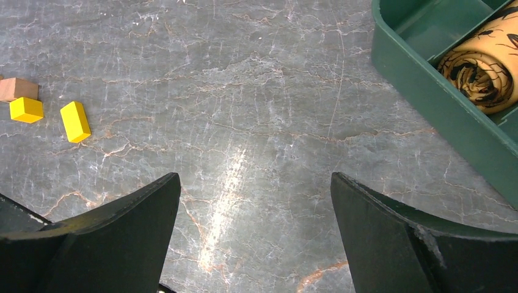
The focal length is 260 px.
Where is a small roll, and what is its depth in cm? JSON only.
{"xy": [477, 66], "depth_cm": 19.4}
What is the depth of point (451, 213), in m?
0.23
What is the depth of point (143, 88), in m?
0.33
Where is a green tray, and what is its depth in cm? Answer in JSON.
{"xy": [423, 27], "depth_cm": 25.1}
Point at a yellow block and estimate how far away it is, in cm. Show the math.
Location: (72, 111)
Opposite edges: (64, 125), (86, 118)
Span in the image = sqrt((86 - 64)^2 + (125 - 118)^2) = 23 px
True span: about 2.9 cm
Distance = focal length * true span / span in the image = 260 * 2.9 / 23 = 32.8 cm
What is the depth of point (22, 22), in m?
0.41
